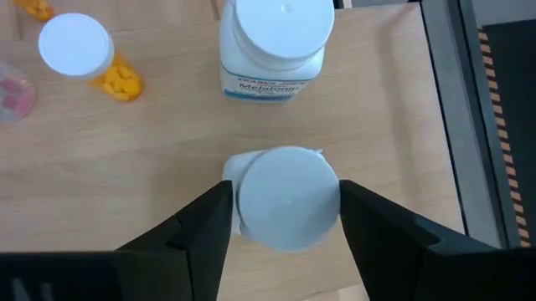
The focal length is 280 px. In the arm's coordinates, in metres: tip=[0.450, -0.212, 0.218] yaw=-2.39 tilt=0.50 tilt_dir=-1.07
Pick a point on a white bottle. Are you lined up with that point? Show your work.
White bottle: pixel (286, 199)
Where the gripper would land: (292, 198)
Gap right in the image ≈ -0.005 m
Gap up in the image ≈ 0.001 m
Image right, in the arm's axes = (cos(yaw), sin(yaw)) = (cos(-2.39), sin(-2.39)) = (-0.731, -0.683)
Image up, in the arm's axes = (-sin(yaw), cos(yaw)) = (0.683, -0.731)
Move = gap right × image right + gap up × image up = -0.005 × (-0.731, -0.683) + 0.001 × (0.683, -0.731) = (0.004, 0.003) m
Goal = tip + move = (0.450, -0.212) + (0.004, 0.003) = (0.454, -0.209) m
Distance to move = √(0.004² + 0.003²) = 0.005 m
Lined up (within 0.02 m)? 0.005 < 0.02, so yes
